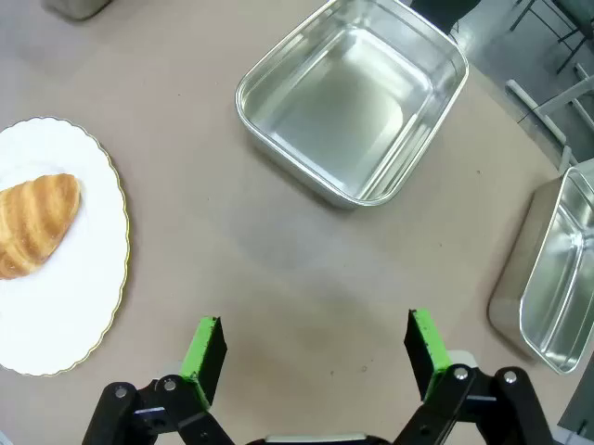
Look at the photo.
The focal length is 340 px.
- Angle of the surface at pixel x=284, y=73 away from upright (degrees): 9
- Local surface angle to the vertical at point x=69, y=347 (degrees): 81
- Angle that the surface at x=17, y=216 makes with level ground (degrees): 18
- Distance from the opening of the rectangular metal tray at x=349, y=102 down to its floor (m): 0.055
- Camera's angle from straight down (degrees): 11
